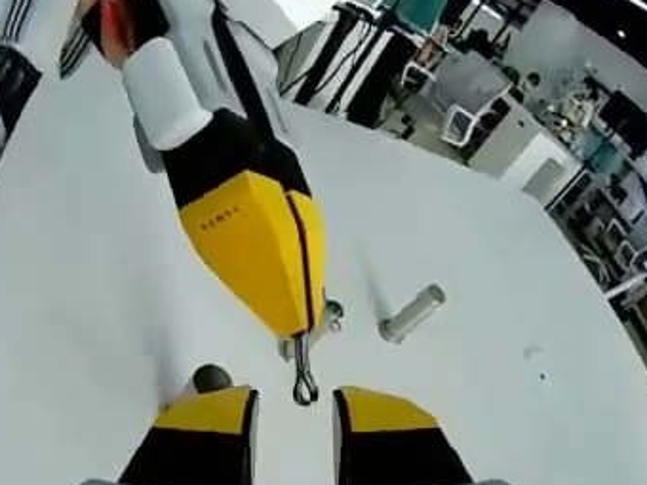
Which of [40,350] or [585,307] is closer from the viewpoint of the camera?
[40,350]

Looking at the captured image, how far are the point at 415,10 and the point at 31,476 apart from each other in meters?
1.97

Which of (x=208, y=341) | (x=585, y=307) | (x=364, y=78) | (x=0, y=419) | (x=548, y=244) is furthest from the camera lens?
(x=364, y=78)

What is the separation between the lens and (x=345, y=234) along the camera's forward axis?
0.43 m

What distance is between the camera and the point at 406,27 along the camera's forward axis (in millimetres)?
1654

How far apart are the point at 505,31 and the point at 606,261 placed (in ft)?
11.21

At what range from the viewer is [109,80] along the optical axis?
393mm

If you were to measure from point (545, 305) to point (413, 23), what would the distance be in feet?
4.98

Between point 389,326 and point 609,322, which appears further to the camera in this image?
point 609,322

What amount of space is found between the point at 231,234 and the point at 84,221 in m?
0.21

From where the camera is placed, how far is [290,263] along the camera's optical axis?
4.42 inches

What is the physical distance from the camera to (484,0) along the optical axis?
451.4 centimetres

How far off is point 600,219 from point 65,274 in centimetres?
543.2

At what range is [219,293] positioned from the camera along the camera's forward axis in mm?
290

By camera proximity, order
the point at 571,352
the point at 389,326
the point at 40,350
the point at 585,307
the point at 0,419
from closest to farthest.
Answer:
the point at 0,419
the point at 40,350
the point at 389,326
the point at 571,352
the point at 585,307

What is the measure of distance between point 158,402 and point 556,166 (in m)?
4.07

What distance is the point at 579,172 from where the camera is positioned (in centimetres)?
342.3

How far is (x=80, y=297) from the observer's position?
224 mm

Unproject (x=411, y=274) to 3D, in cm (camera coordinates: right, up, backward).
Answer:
(9.9, -3.7, -44.3)

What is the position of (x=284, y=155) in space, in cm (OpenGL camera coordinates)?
(-1.4, 3.2, -14.5)

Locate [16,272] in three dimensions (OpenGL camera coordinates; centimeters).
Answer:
(-19.7, -2.4, -20.5)

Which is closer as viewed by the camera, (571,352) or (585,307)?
(571,352)

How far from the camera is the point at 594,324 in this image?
677 mm
